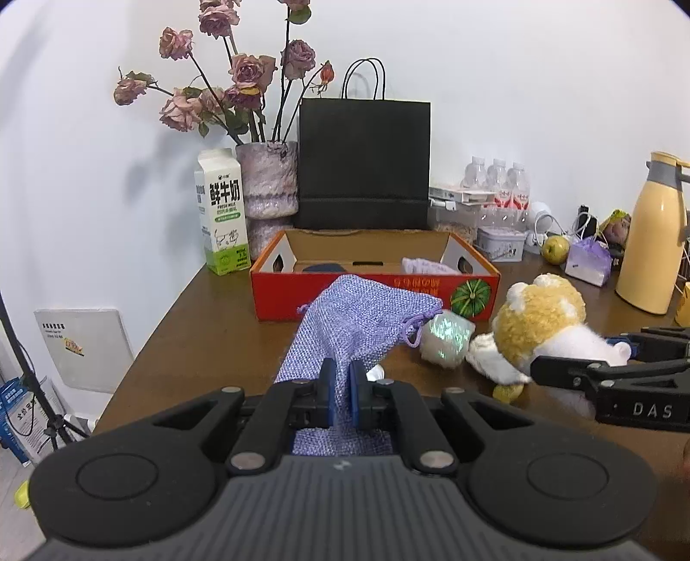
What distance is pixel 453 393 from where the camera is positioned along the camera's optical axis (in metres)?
0.093

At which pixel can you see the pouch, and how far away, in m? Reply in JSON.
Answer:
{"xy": [358, 319], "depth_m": 0.182}

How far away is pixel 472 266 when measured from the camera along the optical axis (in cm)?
47.4

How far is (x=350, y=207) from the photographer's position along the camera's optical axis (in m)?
0.605

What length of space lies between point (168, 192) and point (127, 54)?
0.401 meters

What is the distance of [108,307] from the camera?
75.1 centimetres

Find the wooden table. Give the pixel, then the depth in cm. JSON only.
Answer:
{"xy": [207, 328], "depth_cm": 40.0}

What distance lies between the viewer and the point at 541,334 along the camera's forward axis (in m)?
0.174

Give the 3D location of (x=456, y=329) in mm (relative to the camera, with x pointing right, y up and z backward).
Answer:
(113, -41, -307)

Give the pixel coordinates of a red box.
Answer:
[349, 268]

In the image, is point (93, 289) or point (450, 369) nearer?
point (450, 369)

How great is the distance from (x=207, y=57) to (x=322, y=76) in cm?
35.7

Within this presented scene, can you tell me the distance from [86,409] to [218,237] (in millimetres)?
1035

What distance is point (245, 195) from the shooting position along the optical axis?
563 mm

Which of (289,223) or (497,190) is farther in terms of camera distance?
(497,190)

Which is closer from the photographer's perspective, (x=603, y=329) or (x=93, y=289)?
(x=603, y=329)

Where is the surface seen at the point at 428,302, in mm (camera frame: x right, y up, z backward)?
(49, -8, -180)

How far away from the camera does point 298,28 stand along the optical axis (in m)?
0.533

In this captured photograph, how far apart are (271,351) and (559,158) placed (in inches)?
34.19

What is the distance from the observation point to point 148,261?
0.714 metres
